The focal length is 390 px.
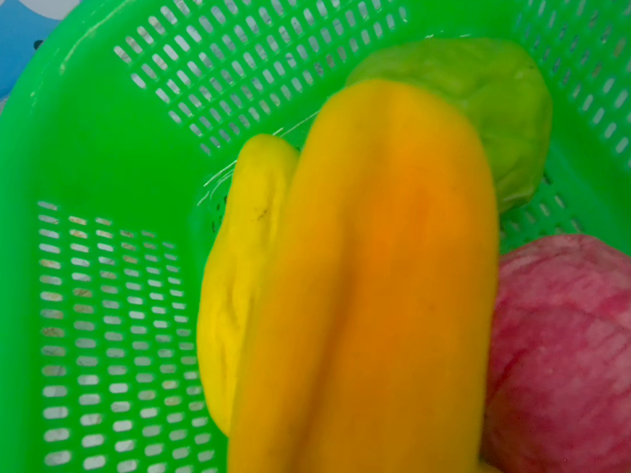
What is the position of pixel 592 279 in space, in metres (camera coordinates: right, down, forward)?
(0.071, 0.010, 0.096)

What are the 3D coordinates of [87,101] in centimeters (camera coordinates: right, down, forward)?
(-10.8, -6.0, 19.3)

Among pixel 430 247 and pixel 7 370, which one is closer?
pixel 430 247

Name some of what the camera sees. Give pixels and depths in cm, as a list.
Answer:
- red ball (585, 364): 9.2 cm
- yellow long fruit (236, 286): 15.2 cm
- long yellow-orange fruit (369, 318): 6.3 cm

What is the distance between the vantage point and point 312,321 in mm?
63

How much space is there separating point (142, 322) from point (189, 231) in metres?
0.068

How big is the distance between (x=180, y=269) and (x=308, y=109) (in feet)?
0.373

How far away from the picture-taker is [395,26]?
0.209 metres

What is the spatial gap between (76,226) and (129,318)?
0.156 ft

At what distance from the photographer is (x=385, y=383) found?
6.0 cm

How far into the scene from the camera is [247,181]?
165mm

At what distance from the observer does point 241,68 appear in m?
0.207

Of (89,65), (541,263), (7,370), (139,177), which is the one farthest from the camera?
(139,177)

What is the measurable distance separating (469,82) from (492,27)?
6.5 cm

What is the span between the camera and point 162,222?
0.748ft

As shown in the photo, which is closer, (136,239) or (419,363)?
(419,363)

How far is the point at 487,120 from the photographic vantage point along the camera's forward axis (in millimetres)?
145

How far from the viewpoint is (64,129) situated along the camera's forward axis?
190 millimetres
